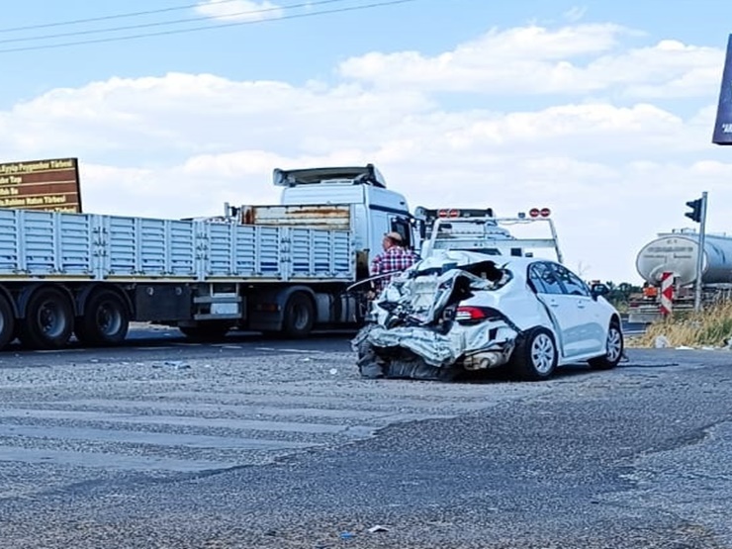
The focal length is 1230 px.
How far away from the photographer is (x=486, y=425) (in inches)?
401

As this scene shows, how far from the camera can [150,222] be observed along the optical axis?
74.5 feet

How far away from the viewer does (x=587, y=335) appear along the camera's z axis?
15517 mm

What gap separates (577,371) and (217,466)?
8526 millimetres

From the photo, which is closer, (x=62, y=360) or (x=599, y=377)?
(x=599, y=377)

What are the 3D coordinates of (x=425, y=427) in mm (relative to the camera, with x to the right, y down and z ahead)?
(489, 1252, 10053)

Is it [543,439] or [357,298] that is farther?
[357,298]

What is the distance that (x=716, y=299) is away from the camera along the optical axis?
28.6 metres

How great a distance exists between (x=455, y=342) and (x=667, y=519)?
25.3 feet

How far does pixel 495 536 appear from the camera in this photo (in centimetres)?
602

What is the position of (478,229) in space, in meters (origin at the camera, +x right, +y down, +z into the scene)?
(2.26, -0.90, 24.75)

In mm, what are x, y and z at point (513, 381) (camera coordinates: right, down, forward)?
(1728, 1249, 14365)

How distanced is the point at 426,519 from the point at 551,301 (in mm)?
8695

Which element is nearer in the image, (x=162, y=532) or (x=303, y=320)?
(x=162, y=532)

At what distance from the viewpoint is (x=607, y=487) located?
290 inches

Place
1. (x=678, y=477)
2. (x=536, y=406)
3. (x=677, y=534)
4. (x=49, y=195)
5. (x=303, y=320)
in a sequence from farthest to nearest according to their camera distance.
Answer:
(x=49, y=195) > (x=303, y=320) > (x=536, y=406) > (x=678, y=477) > (x=677, y=534)

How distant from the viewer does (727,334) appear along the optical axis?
22597 mm

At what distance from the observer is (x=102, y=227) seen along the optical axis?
21.7m

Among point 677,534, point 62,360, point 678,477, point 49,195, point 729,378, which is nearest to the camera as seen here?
point 677,534

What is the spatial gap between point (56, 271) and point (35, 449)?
12239mm

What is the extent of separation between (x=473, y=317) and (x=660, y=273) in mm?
21221

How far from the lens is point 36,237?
20.5 meters

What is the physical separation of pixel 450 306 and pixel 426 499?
24.0 ft
